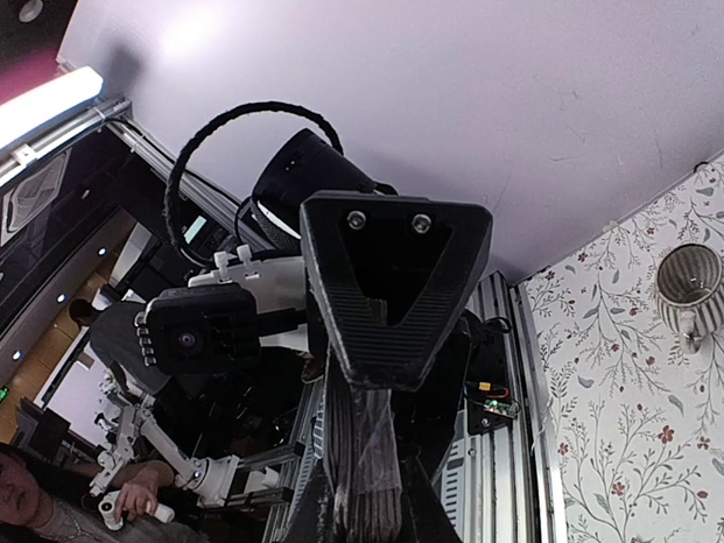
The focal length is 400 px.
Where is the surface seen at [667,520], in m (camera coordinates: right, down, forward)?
(0.295, 0.241, 0.251)

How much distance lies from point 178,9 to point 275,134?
0.28 metres

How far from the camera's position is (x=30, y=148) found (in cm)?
40.7

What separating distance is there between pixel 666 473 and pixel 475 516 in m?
0.24

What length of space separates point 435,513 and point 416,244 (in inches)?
3.31

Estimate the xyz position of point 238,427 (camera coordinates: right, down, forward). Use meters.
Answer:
(-0.901, 1.134, 2.655)

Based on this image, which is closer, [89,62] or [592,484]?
[592,484]

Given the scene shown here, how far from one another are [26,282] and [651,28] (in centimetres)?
586.3

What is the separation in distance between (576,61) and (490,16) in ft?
0.47

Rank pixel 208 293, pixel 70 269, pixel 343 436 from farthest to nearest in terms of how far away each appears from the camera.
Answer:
pixel 70 269, pixel 208 293, pixel 343 436

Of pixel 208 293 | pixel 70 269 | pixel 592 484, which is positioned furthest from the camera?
pixel 70 269

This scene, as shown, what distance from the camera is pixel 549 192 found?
60.9 centimetres

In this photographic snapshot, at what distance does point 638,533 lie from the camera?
0.27 meters

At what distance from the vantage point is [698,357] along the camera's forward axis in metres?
0.33

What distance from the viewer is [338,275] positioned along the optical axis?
0.10 m

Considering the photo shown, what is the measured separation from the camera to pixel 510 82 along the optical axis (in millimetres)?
513

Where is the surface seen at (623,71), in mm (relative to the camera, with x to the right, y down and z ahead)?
(395, -303, 459)

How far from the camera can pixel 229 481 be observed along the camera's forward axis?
904 mm

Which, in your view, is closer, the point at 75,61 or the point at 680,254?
the point at 680,254

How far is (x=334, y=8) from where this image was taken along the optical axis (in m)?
0.48

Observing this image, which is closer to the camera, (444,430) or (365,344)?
(365,344)

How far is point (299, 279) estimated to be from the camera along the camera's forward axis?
0.601ft

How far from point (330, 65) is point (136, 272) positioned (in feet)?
12.62
